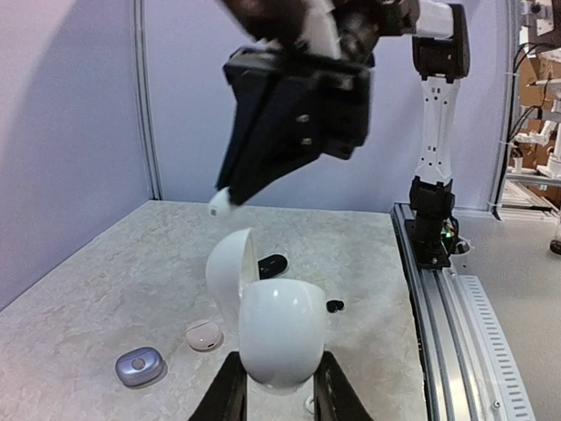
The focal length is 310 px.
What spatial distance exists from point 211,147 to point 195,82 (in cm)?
19.6

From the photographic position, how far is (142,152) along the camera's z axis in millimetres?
886

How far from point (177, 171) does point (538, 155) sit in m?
1.473

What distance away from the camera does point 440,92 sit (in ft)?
1.430

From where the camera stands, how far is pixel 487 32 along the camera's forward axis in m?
0.566

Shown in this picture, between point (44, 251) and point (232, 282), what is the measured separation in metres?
0.678

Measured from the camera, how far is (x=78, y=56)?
0.569 m

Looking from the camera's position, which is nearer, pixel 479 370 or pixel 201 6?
pixel 479 370

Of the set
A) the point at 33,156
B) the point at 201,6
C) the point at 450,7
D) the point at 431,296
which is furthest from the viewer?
the point at 201,6

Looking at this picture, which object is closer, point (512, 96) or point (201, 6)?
point (512, 96)

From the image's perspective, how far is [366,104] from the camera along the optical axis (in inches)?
6.83

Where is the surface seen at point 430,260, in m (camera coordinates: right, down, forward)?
(0.282, 0.095, 0.529)

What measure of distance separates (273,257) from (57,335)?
15.71 inches

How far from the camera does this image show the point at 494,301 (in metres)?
0.417

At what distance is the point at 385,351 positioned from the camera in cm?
36.1

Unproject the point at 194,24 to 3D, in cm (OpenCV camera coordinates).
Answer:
(-23.9, -51.9, 73.1)

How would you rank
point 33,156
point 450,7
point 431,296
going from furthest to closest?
1. point 33,156
2. point 431,296
3. point 450,7

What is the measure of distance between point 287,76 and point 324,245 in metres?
0.491

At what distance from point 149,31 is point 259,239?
2.304 feet

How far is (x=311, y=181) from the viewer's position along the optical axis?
0.842m

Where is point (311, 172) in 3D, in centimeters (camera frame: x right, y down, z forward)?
(8.5, -10.2, 83.1)

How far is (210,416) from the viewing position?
0.061m
